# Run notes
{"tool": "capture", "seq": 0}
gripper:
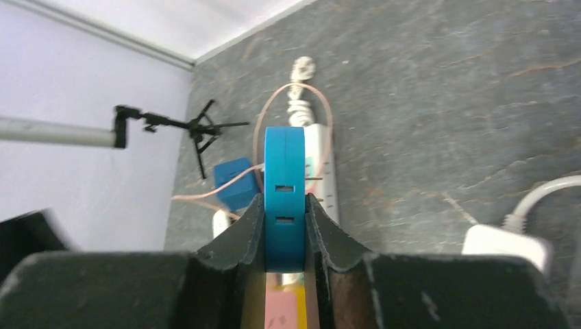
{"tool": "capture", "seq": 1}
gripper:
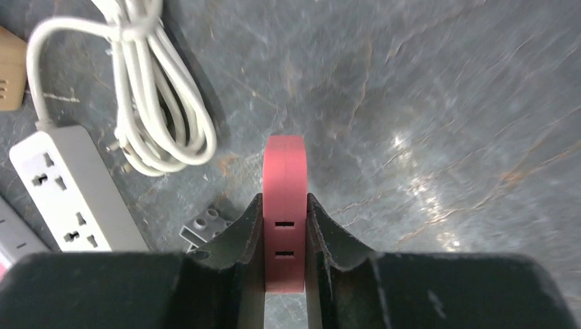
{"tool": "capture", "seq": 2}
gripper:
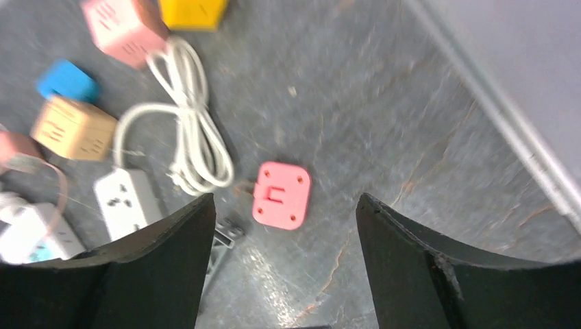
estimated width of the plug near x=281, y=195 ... 2.3 inches
